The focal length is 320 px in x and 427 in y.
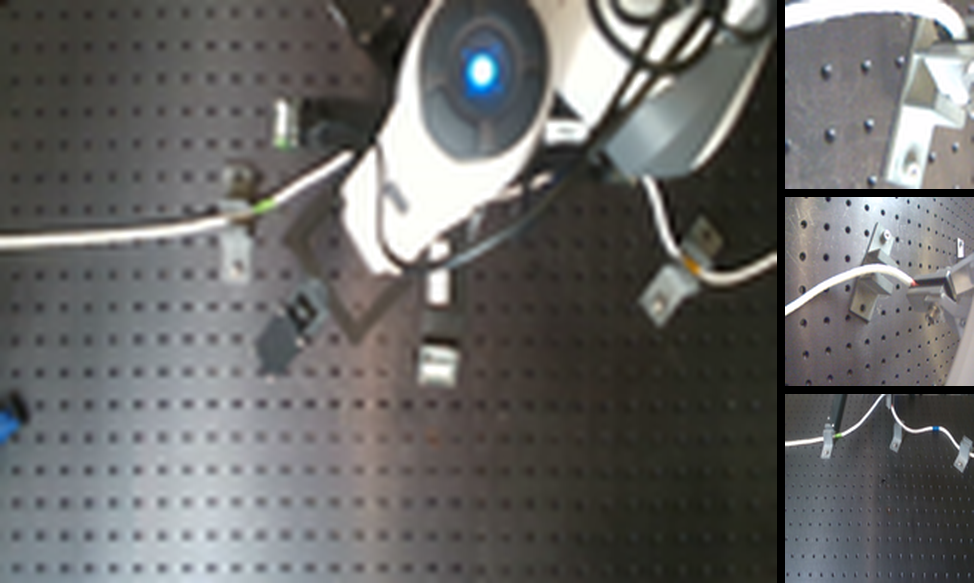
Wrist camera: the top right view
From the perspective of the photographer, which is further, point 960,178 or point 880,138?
point 960,178

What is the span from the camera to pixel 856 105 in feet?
0.570

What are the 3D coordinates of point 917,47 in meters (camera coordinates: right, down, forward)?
(0.024, -0.022, 0.197)

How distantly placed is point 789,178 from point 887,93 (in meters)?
0.068

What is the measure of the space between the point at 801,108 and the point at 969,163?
0.141m

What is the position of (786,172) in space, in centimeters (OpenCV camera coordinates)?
(-4.5, 2.9, 15.0)

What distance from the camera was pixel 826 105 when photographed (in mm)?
162

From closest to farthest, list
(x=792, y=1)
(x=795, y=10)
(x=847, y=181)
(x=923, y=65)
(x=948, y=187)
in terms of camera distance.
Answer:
(x=795, y=10), (x=792, y=1), (x=847, y=181), (x=923, y=65), (x=948, y=187)

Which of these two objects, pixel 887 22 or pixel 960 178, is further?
pixel 960 178

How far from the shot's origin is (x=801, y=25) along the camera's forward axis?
0.499ft

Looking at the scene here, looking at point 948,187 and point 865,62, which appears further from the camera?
point 948,187

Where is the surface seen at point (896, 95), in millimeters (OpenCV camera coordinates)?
(10, 1, 191)

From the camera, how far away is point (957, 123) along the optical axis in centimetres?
18.4

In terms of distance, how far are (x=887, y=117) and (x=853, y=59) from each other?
3.4 cm

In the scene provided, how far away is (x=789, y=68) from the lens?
0.149 meters

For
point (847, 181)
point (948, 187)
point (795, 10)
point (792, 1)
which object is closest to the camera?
point (795, 10)

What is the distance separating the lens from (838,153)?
16.8cm

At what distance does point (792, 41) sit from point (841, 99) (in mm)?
35

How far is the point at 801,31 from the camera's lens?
152 mm

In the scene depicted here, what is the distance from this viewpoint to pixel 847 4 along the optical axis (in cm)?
12.0

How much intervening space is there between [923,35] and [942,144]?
5.9 centimetres

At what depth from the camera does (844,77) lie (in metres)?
0.168
